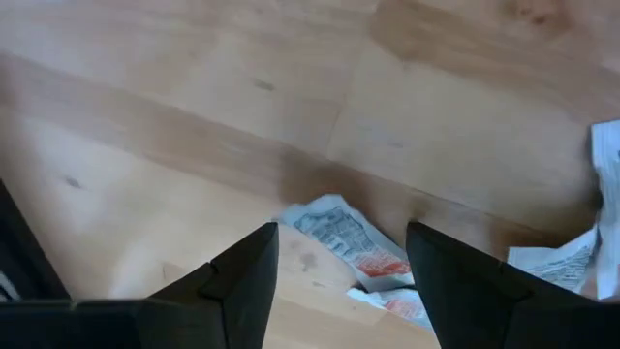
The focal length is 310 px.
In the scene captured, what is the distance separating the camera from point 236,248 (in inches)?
3.27

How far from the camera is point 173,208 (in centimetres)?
12.9

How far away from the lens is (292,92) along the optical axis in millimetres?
83

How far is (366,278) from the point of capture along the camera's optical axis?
0.130m

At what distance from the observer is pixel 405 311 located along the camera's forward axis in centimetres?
13.7

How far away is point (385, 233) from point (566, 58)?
0.230 ft

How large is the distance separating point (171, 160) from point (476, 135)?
9.7cm

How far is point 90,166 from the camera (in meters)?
0.123

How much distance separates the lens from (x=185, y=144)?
0.340ft

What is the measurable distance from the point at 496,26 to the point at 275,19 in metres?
0.047

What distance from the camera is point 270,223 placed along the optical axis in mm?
104

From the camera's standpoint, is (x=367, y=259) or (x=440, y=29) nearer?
(x=440, y=29)

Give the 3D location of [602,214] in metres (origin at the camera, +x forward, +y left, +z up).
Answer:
(0.085, -0.079, -0.010)

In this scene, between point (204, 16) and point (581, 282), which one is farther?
point (581, 282)

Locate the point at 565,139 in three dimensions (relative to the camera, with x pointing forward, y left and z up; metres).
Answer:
(0.076, -0.062, 0.010)

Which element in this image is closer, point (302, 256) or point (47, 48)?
point (47, 48)

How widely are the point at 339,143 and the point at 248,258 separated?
40 millimetres
